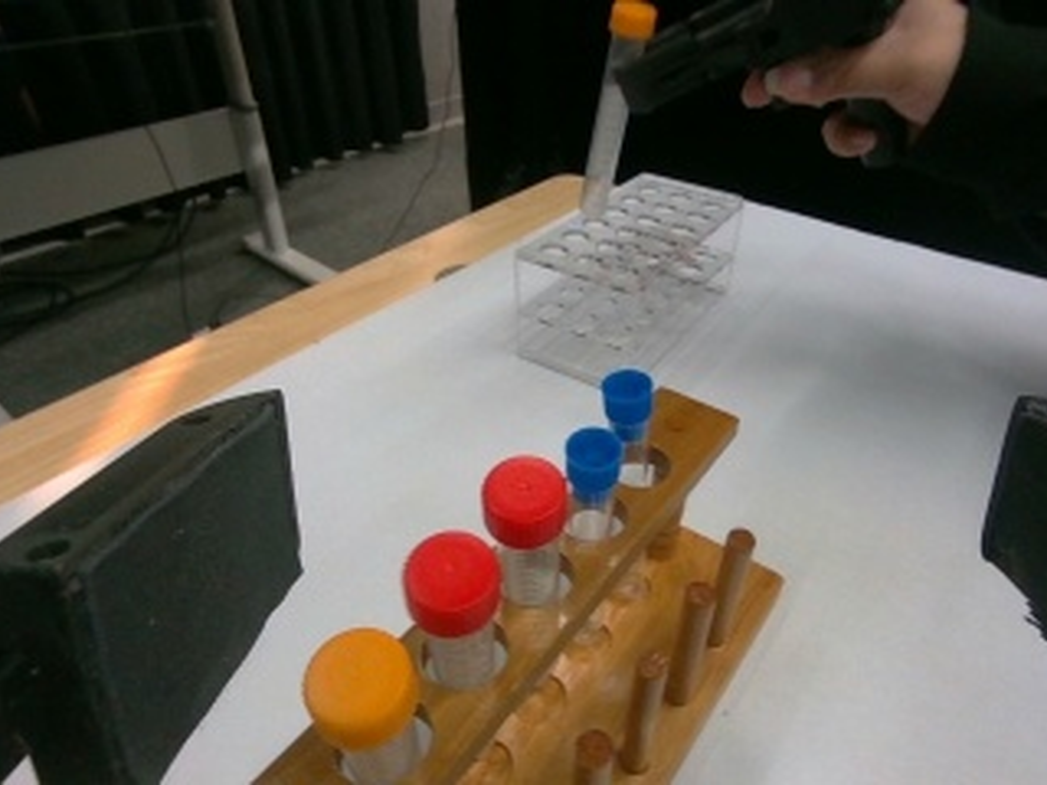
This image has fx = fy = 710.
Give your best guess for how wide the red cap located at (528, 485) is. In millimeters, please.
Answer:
19 mm
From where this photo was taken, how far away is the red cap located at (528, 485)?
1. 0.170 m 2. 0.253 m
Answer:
1
